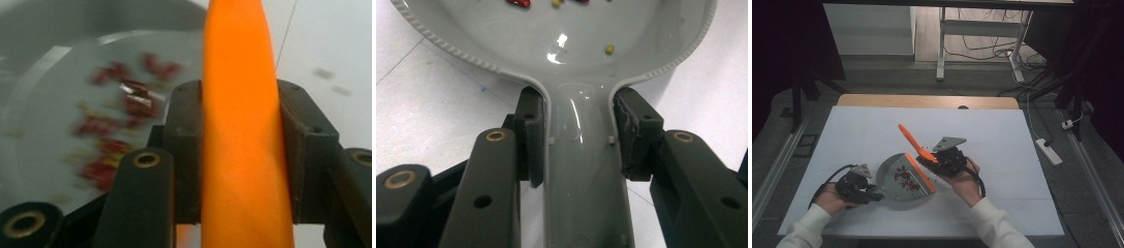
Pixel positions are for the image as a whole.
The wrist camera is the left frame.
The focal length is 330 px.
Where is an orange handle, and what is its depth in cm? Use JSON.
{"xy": [242, 135], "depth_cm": 8.4}
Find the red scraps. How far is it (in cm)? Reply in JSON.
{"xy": [92, 126], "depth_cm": 20.3}
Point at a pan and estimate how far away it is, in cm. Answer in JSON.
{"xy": [37, 59], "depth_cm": 22.9}
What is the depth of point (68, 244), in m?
0.061
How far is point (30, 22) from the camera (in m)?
0.214
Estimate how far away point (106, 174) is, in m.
0.187
